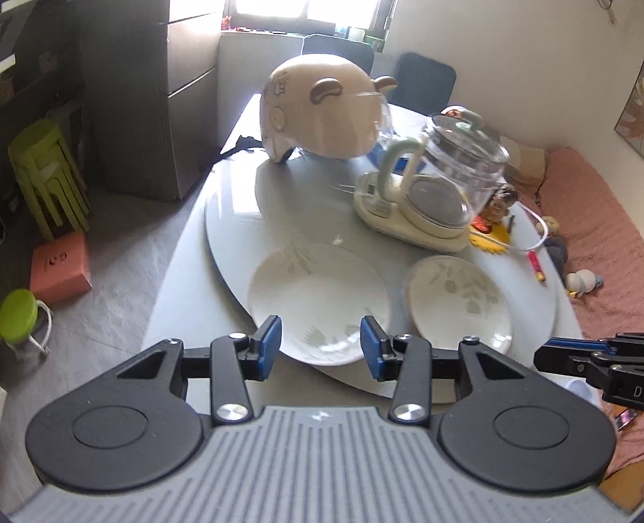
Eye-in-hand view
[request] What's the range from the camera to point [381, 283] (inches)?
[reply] 17.5 in.
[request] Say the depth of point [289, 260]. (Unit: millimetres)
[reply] 445 mm.
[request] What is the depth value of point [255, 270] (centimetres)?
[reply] 39.8 cm.
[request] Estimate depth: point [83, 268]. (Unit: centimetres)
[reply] 107.8 cm.
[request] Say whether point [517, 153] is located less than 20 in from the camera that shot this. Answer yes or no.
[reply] No.
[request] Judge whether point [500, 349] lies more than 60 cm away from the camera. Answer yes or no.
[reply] No.
